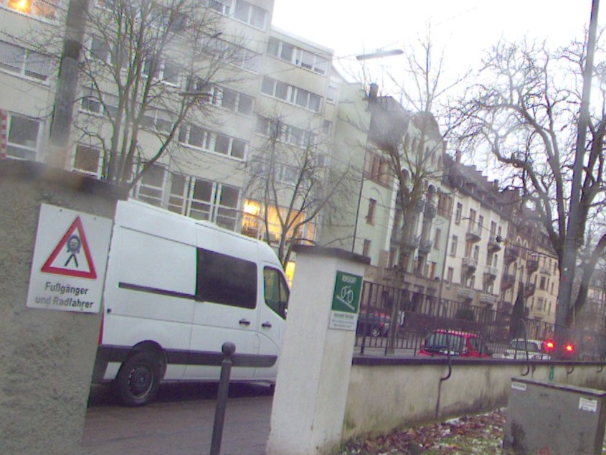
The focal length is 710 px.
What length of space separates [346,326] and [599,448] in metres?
2.43

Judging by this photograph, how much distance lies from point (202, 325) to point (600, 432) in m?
5.78

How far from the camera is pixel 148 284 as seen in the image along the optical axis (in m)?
8.93

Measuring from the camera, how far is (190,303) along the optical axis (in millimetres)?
9546

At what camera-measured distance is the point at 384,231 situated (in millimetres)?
63314

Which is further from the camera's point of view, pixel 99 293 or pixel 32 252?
pixel 99 293

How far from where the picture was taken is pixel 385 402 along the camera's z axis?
24.4 feet

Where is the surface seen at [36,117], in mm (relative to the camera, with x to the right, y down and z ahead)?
(-12309, -4827, 35791)

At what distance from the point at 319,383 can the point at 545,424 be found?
199 centimetres

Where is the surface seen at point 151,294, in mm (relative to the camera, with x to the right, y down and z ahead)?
(-1817, 805, 8920)

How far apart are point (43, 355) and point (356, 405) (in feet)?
12.3

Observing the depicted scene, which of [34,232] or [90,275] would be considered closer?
[34,232]

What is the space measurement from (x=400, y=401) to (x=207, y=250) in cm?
360

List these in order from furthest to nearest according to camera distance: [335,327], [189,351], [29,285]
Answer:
[189,351], [335,327], [29,285]

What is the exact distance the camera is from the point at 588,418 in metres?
5.44

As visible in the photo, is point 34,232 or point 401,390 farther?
point 401,390

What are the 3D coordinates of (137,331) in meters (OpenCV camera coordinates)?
(-1.94, 1.21, 8.66)

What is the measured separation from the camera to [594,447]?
5.35 meters

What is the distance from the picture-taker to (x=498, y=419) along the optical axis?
9.74 m

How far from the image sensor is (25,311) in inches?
149

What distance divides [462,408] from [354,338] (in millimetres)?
3550

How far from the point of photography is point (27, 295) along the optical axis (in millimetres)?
3784

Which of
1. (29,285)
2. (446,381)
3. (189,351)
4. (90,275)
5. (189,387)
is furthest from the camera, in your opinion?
(189,387)
